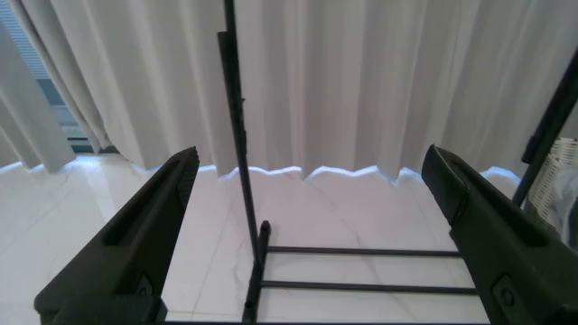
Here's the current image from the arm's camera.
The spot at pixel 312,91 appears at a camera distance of 1.25 m.
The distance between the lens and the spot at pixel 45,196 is 1.35 m.
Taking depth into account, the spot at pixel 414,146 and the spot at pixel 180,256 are 1.09 m apart.
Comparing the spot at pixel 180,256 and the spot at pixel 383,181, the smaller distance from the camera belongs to the spot at pixel 180,256.
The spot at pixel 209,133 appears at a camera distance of 1.36 m.
